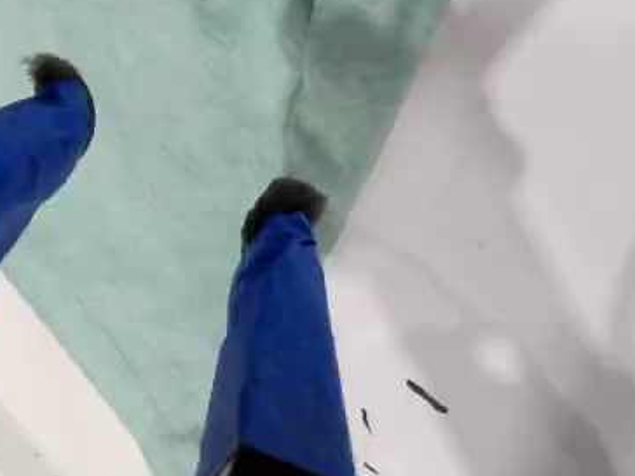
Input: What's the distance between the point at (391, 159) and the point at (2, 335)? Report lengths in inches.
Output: Approx. 7.2 inches
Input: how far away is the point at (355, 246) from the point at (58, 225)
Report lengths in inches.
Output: Approx. 4.7 inches
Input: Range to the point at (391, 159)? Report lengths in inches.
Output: Approx. 9.9 inches
